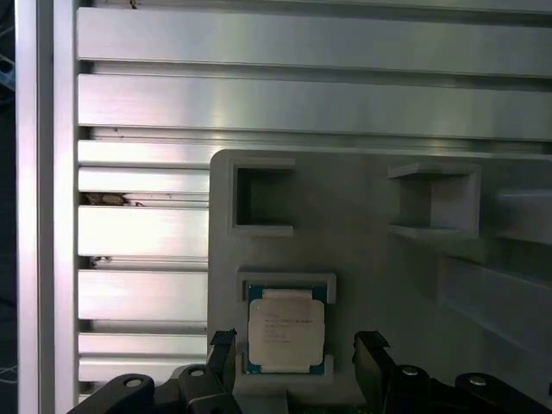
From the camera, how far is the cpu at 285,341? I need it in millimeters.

It's 194 millimeters away.

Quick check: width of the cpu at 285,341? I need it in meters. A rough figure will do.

0.04 meters, roughly.

